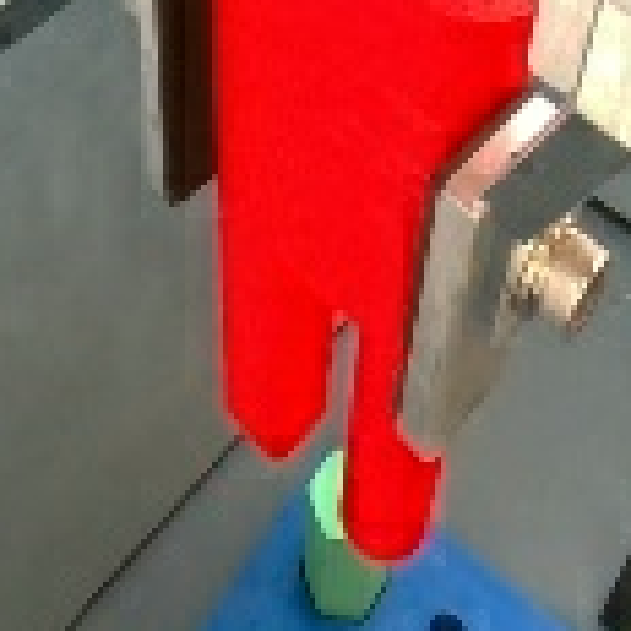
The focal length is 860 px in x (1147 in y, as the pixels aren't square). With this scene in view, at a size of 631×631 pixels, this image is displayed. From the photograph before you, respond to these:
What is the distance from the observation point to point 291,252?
15.8 centimetres

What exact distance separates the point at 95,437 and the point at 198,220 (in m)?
0.115

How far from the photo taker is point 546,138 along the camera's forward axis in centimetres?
11.0

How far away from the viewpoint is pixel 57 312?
0.449 m

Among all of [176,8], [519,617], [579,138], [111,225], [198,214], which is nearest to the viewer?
[579,138]

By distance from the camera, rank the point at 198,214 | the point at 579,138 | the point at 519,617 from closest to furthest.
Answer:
the point at 579,138
the point at 519,617
the point at 198,214

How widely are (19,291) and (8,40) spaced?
99mm

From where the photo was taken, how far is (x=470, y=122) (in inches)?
4.74

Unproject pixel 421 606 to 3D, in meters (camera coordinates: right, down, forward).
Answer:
(0.052, 0.106, 0.409)

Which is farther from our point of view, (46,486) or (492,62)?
(46,486)

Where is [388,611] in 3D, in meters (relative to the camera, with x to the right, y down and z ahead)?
(0.036, 0.108, 0.407)

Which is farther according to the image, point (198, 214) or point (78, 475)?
point (198, 214)

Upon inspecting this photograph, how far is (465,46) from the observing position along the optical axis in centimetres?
11.5

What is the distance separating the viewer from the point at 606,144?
0.111 meters

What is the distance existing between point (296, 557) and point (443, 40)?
0.328 meters

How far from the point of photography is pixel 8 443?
16.87 inches

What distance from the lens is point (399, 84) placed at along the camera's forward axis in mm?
123

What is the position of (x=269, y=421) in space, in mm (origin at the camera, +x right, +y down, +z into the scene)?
(-11, 18, 192)

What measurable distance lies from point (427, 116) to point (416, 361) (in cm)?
2.8

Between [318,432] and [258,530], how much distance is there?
6.5cm

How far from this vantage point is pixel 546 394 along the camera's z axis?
1.805ft

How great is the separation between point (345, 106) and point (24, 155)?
352 mm

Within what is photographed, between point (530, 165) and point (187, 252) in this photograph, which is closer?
point (530, 165)
